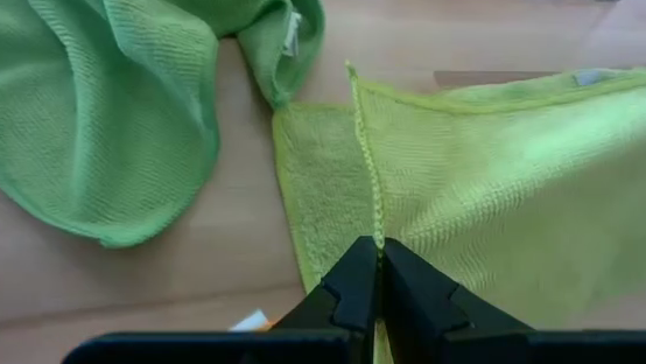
[INFO] more remote of the spot at pixel (213,15) and the spot at pixel (161,32): The spot at pixel (213,15).
[INFO] camera range to the spot at pixel (380,250): 0.095 meters.
[INFO] line length the spot at pixel (225,291) to the spot at pixel (531,2): 0.309 meters.
[INFO] the spot at pixel (32,272) distance to camera: 0.156 meters.
